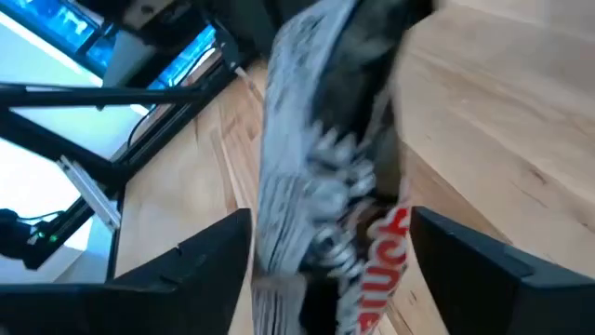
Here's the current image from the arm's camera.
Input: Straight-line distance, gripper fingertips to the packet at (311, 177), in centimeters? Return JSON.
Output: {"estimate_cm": 4}
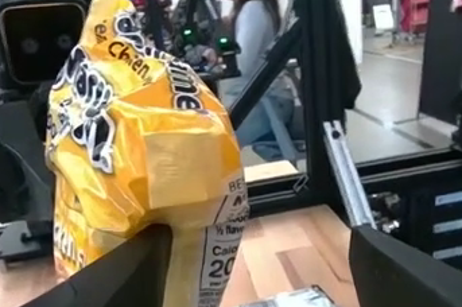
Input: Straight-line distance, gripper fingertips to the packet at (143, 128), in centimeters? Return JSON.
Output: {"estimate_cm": 4}
